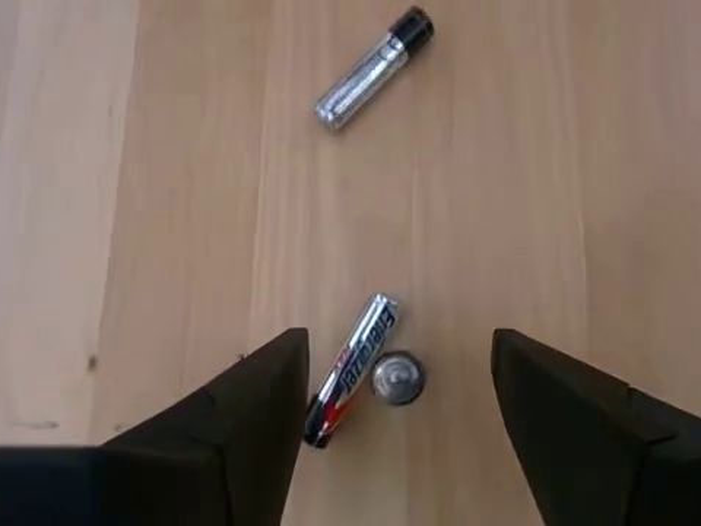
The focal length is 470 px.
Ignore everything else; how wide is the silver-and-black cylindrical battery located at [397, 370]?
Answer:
14 millimetres or so.
